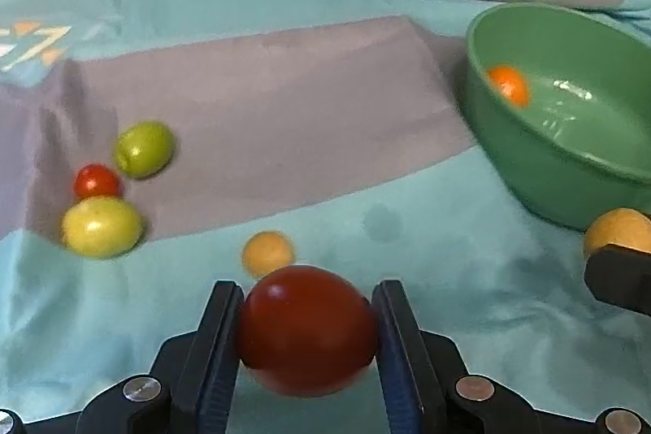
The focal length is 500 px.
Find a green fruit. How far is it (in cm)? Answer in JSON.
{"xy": [145, 149], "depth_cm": 29.9}
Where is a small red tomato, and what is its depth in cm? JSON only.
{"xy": [307, 332], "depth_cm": 10.1}
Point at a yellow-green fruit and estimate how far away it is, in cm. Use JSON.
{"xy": [623, 226], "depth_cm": 13.7}
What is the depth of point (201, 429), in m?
0.07
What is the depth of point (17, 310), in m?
0.21
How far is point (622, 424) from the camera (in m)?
0.06
